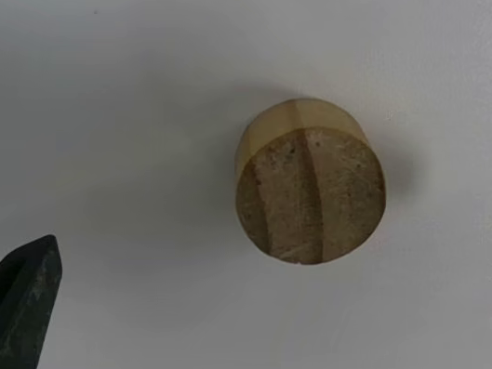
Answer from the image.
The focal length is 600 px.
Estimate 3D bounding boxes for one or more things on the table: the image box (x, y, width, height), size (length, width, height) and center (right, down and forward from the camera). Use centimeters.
1. wooden block: [236, 99, 150, 165]; [3.2, 3.0, 2.2]; [1.3, -0.2, 13.8] cm

